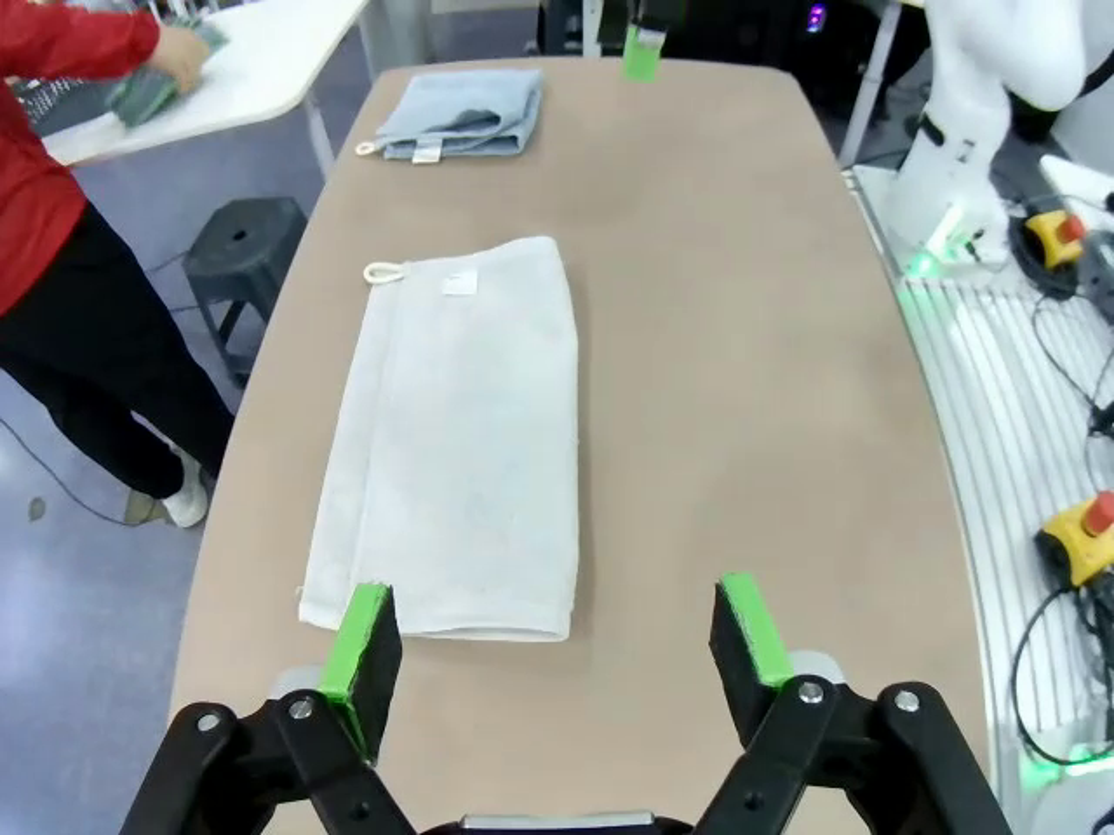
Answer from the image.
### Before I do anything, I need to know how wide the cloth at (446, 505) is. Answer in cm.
Approximately 18.9cm.

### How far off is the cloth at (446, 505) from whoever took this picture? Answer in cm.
Roughly 44.8cm.

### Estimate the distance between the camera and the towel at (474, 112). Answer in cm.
The depth is 64.1cm.

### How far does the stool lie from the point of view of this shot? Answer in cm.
I'd say 123.9cm.

